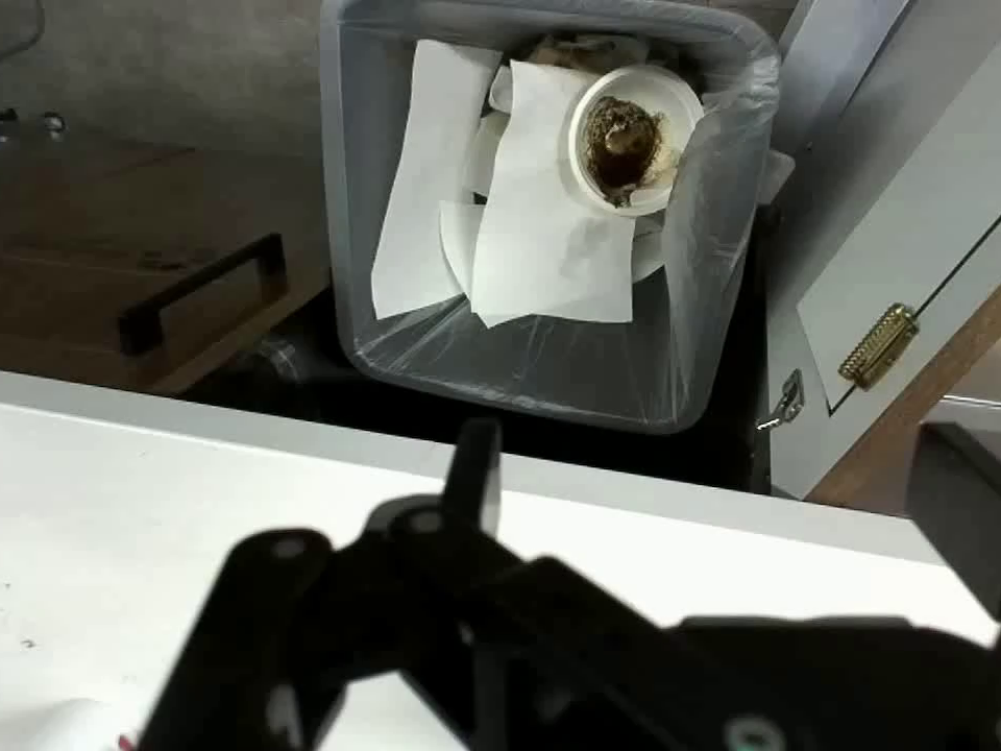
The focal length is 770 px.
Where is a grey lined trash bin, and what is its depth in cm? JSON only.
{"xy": [620, 377], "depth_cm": 80.9}
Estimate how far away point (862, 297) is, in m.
0.501
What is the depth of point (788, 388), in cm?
57.6
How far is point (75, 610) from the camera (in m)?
0.594
